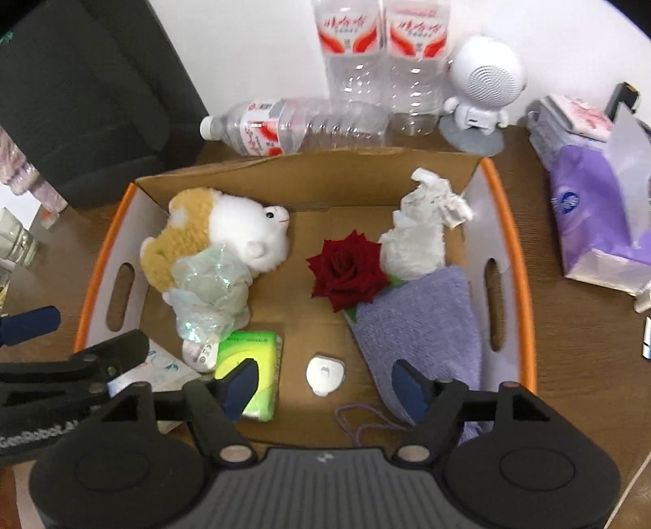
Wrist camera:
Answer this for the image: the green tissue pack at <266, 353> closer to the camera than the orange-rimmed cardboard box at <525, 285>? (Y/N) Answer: N
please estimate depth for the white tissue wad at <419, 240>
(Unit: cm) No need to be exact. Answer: 22 cm from the camera.
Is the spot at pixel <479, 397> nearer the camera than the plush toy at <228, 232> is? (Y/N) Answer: Y
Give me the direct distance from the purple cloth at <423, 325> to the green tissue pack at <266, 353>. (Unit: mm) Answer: Somewhere around 113 mm.
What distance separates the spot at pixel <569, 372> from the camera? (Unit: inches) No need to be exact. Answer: 8 in, roughly.
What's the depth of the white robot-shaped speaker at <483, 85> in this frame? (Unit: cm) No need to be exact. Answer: It's 21 cm away.
